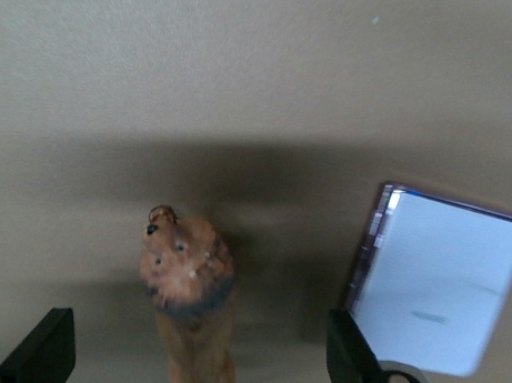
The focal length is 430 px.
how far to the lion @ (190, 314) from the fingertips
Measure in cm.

2.2 centimetres

